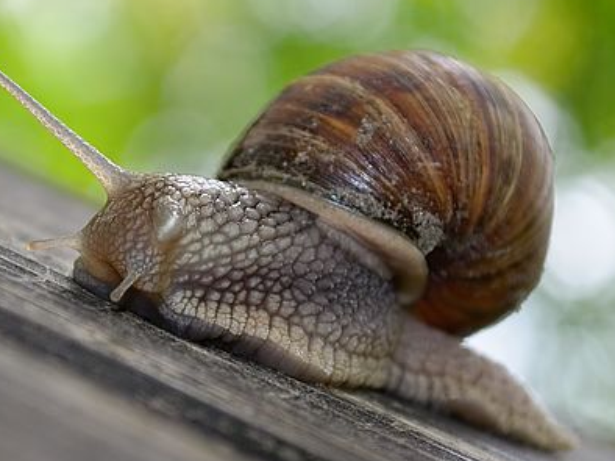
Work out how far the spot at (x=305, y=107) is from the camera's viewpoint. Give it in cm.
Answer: 20.6 cm
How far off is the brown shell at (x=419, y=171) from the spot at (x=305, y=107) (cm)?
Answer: 1.4 cm
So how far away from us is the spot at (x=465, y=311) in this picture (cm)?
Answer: 22.5 cm
